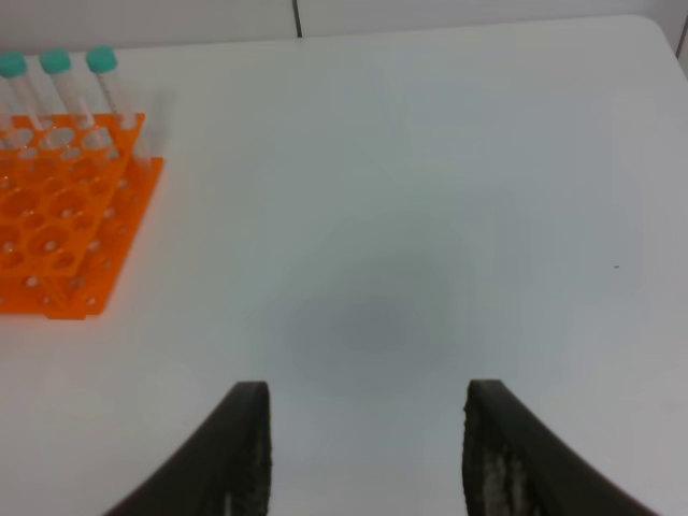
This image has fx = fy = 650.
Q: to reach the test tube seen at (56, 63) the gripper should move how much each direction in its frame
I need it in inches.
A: Left by 7.8 in / up by 0.8 in / forward by 15.7 in.
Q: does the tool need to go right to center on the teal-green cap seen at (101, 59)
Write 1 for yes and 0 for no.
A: 0
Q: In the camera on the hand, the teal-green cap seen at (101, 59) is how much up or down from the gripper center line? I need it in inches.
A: Up by 0.9 in.
